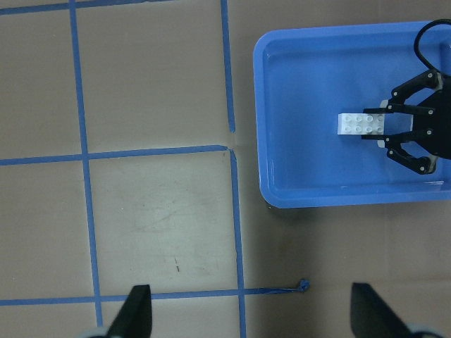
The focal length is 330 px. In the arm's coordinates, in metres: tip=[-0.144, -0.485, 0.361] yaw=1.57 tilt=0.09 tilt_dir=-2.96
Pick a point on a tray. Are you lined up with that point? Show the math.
Tray: at (315, 74)
Where the gripper would land: (241, 200)
Offset right in the image ~ 0.120 m
Offset up in the image ~ 0.198 m
Image right, in the arm's axes = (cos(yaw), sin(yaw)) = (cos(1.57), sin(1.57)) = (0.001, 1.000)
Image up, in the arm's axes = (-sin(yaw), cos(yaw)) = (-1.000, 0.001)
Move = offset right * image right + offset up * image up = 0.120 * (0.001, 1.000) + 0.198 * (-1.000, 0.001) = (-0.198, 0.120) m
Target = tip + move = (-0.144, -0.485) + (-0.198, 0.120) = (-0.342, -0.365) m
Length of the move = sqrt((-0.198)**2 + 0.120**2) = 0.232 m
Lined up (within 0.02 m)? 0.232 >= 0.02, so no
